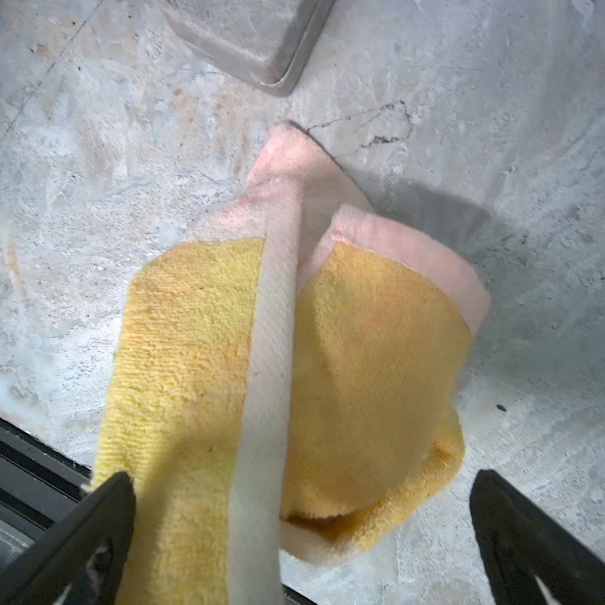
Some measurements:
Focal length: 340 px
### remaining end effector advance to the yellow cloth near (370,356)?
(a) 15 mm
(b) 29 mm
(b) 29 mm

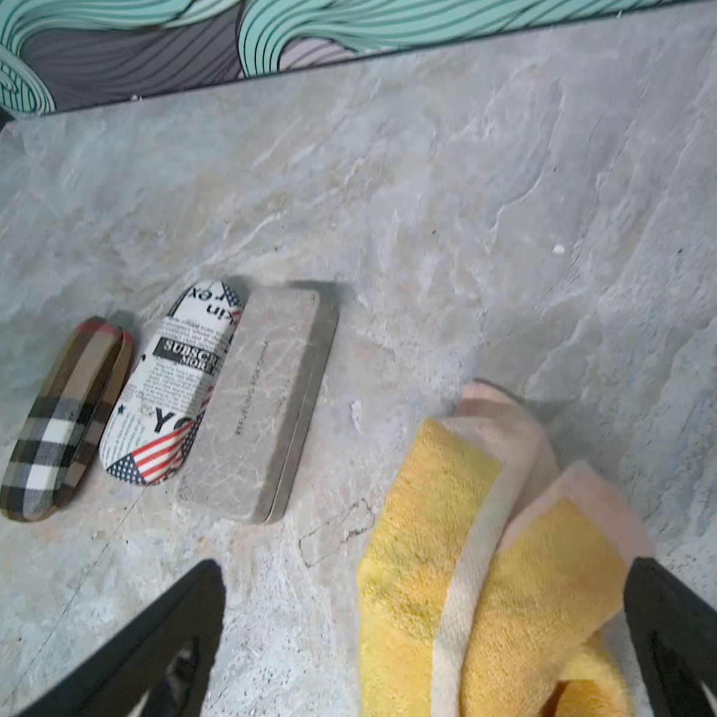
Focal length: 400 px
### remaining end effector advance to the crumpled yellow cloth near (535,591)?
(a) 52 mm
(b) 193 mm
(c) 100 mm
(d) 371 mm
(a) 52 mm

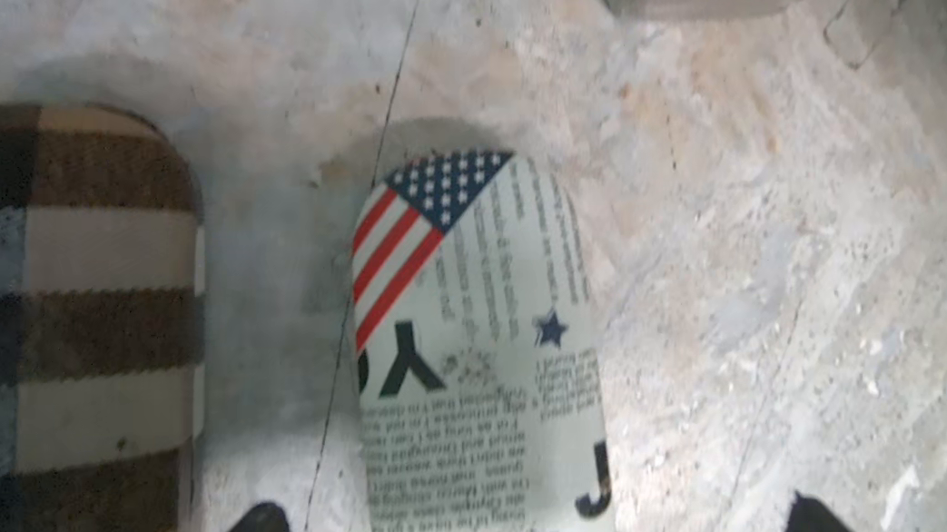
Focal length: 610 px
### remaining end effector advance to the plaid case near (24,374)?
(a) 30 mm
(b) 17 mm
(a) 30 mm

